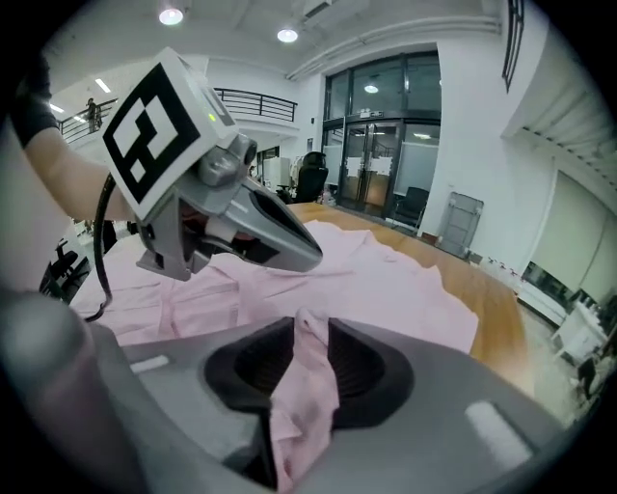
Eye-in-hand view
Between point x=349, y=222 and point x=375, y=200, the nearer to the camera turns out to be point x=349, y=222.
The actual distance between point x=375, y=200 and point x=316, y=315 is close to 409.2 cm.
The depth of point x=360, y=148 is 343.1 cm.
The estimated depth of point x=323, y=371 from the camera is 11.3 cm.
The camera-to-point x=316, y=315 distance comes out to 17.5 cm.
